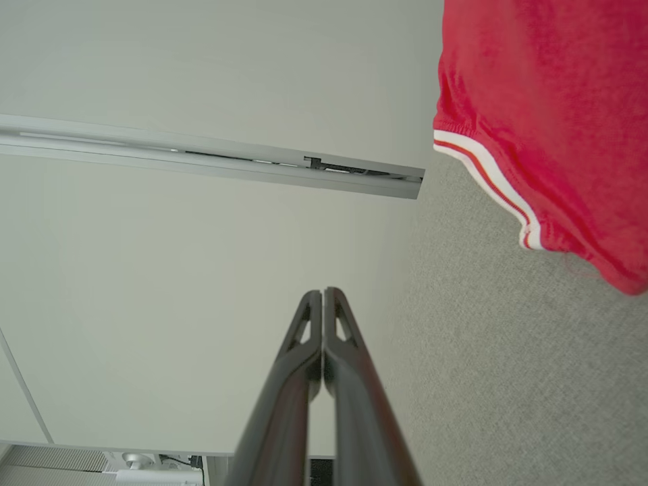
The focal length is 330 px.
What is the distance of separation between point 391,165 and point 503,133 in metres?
0.453

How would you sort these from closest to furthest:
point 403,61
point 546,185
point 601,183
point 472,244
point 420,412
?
point 601,183, point 546,185, point 472,244, point 420,412, point 403,61

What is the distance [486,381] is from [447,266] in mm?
104

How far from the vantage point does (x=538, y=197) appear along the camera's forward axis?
15.3cm

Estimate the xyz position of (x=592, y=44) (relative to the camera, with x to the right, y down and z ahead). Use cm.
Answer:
(9.7, -7.1, 11.6)

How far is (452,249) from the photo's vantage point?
11.54 inches

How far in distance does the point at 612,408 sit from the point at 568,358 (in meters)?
0.027

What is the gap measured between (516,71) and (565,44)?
28 millimetres

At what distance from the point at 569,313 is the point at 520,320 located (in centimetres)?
3.6

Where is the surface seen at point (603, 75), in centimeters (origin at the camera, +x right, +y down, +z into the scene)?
(9.9, -5.9, 11.5)

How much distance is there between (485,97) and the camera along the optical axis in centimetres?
18.5

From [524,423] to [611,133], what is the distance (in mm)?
156

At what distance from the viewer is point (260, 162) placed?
23.52 inches

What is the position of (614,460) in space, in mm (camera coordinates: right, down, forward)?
(121, 91, 134)

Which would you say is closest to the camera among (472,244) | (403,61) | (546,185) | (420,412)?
(546,185)

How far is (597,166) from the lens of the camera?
0.403ft

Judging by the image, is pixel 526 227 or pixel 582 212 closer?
pixel 582 212

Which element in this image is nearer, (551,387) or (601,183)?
(601,183)

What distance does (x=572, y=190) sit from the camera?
0.446 ft

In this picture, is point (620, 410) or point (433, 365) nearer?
point (620, 410)

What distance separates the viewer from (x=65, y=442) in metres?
0.891

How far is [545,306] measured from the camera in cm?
17.8

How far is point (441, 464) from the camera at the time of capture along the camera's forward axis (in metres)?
0.274
